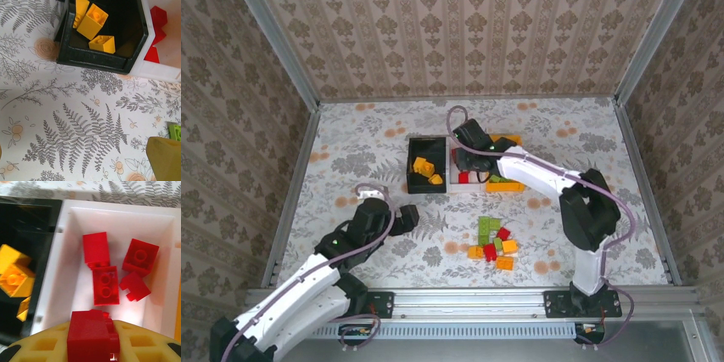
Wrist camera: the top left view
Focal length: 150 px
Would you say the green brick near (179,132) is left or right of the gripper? I'm going with right.
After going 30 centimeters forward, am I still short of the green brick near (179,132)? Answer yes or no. No.
